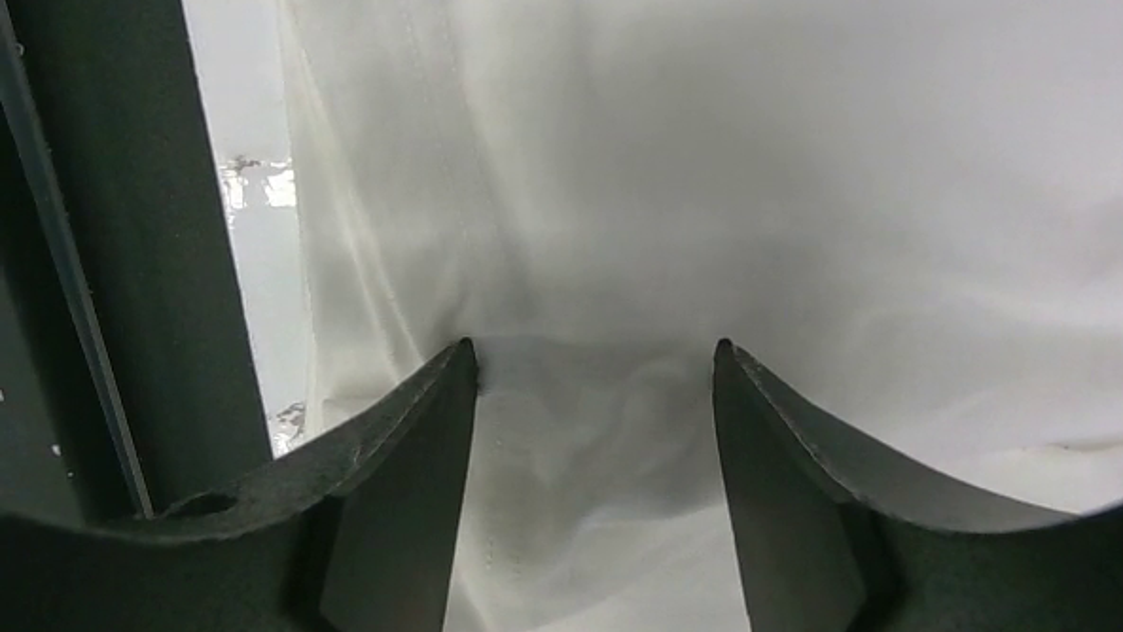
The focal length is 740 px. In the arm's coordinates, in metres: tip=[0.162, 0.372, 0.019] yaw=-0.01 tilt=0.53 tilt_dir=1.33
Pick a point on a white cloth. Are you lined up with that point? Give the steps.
White cloth: at (830, 89)
Going straight down, the gripper lands at: (588, 350)
Gap right in the picture ≈ 0.047 m
Gap up in the picture ≈ 0.053 m
Picture right, in the arm's axes = (cos(yaw), sin(yaw)) = (cos(-0.01), sin(-0.01)) = (1.000, -0.010)
Picture up, in the arm's axes = (-sin(yaw), cos(yaw)) = (0.010, 1.000)
Move = gap right × picture right + gap up × picture up = 0.047 × (1.000, -0.010) + 0.053 × (0.010, 1.000) = (0.048, 0.053) m
New position = tip + move = (0.162, 0.372) + (0.048, 0.053) = (0.210, 0.425) m
Distance to move = √(0.048² + 0.053²) = 0.072 m
Lined up (within 0.02 m)? 0.072 ≥ 0.02, so no
